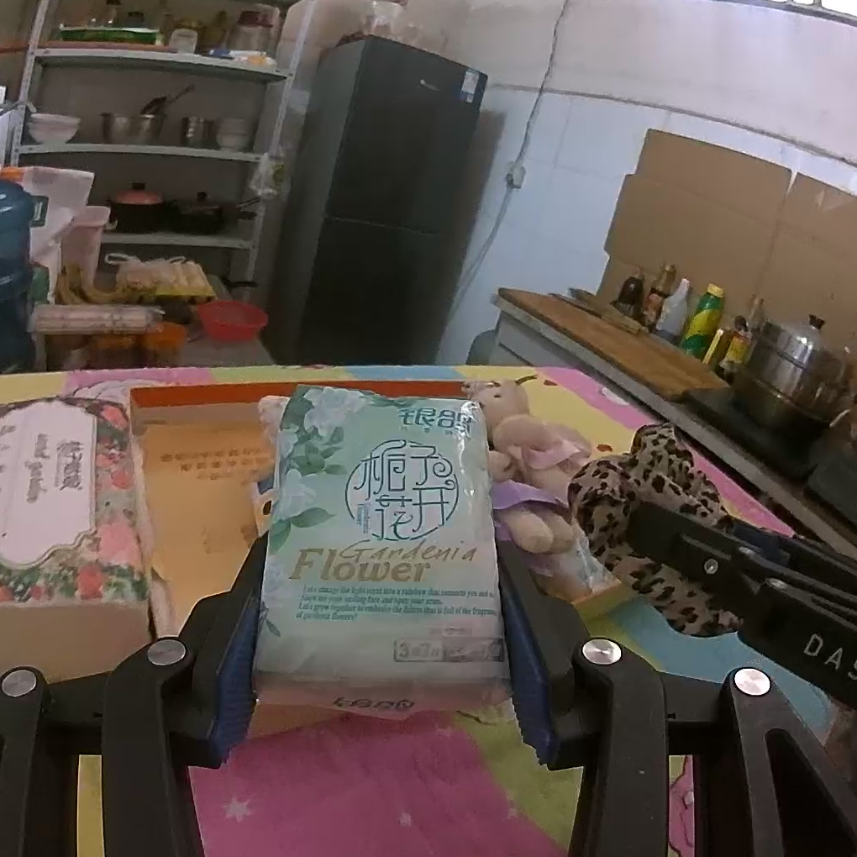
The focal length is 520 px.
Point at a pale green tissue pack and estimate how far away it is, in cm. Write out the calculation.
Pixel: (383, 540)
Edges: (268, 543), (496, 560)
Size in the image = sqrt((496 - 268)^2 + (560 - 543)^2) = 229 px
Actual size: about 4.7 cm
Depth = focal length * actual size / size in the image = 520 * 4.7 / 229 = 10.7 cm
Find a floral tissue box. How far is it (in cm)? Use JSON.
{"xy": [43, 515], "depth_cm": 16.5}
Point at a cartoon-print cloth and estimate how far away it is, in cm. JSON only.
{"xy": [366, 817], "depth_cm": 15.0}
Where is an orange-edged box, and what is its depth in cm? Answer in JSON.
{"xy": [198, 469], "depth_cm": 30.4}
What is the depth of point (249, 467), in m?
0.32
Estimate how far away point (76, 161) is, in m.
1.60
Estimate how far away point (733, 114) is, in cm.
114.3
